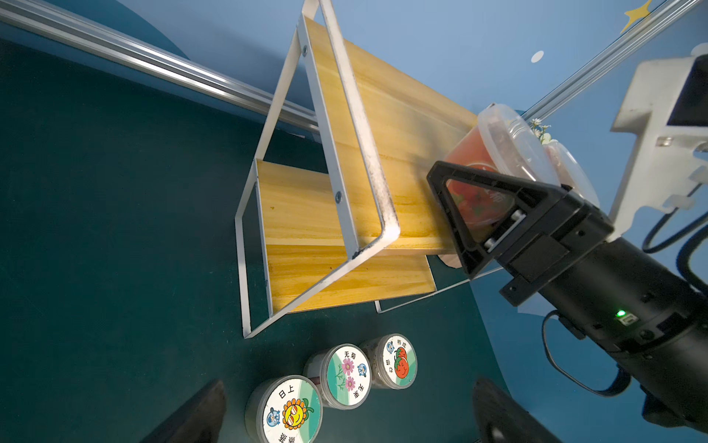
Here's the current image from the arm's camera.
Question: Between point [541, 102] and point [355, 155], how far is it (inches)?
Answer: My estimate is 30.0 in.

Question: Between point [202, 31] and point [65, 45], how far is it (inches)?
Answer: My estimate is 7.9 in.

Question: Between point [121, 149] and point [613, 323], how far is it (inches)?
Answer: My estimate is 23.3 in.

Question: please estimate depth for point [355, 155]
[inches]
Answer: Looks like 6.7 in.

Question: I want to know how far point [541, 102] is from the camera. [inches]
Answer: Estimated at 26.0 in.

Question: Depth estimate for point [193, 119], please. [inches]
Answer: It's about 18.6 in away.

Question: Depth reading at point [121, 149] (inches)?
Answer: Close to 15.3 in.

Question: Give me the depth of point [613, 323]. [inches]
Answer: 5.6 in, roughly.

